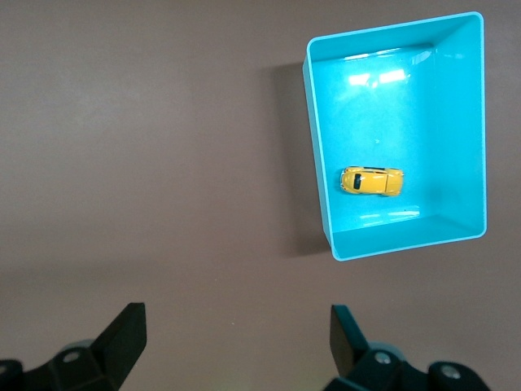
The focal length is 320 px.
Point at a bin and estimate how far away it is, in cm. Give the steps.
Position in the image: (480, 122)
Endpoints: (390, 26), (419, 246)
Size in pixels = √((419 − 390)² + (246 − 26)²) = 222 px
Real size ≈ 32.6 cm
Distance from the camera = focal length × real size / size in pixels = 320 × 32.6 / 222 = 47.0 cm
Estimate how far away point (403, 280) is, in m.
0.605
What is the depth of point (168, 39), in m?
0.509
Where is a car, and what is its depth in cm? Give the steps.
Position in the image: (372, 182)
Endpoints: (341, 179), (402, 183)
Size in pixels = √((402 − 341)² + (183 − 179)²) = 61 px
Real size ≈ 10.6 cm
Distance from the camera = focal length × real size / size in pixels = 320 × 10.6 / 61 = 55.6 cm
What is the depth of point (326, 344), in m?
0.623
